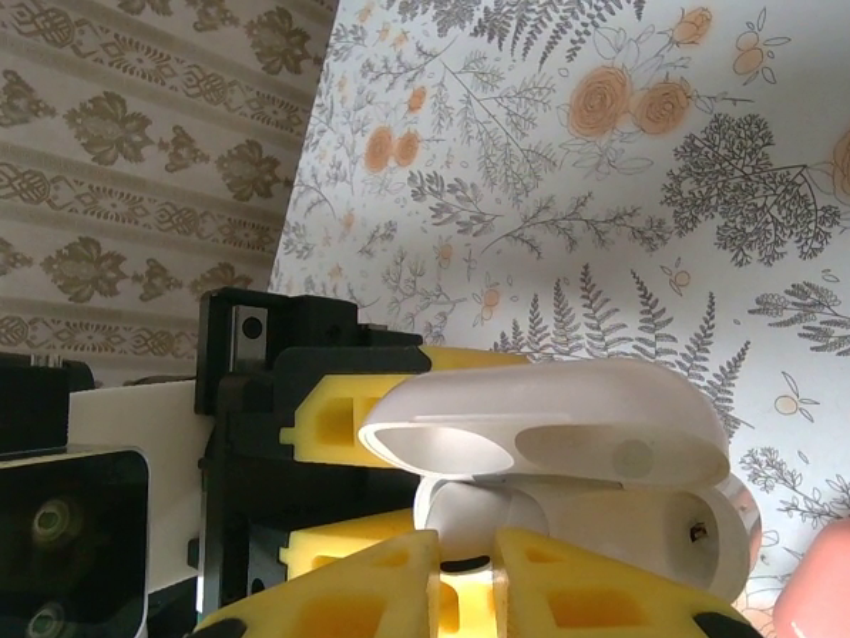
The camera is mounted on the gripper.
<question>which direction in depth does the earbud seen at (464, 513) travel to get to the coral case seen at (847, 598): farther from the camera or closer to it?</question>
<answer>farther</answer>
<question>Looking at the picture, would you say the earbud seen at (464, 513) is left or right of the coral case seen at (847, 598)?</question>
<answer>left</answer>
